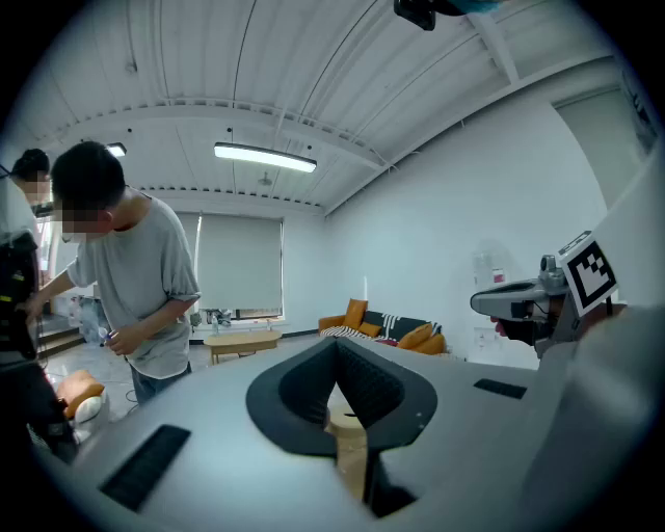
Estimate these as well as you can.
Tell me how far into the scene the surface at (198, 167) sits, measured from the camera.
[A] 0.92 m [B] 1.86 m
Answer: [B] 1.86 m
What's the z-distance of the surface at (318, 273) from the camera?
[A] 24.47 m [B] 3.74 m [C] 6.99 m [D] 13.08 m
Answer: [B] 3.74 m
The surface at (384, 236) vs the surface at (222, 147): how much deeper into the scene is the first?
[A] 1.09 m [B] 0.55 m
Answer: [A] 1.09 m
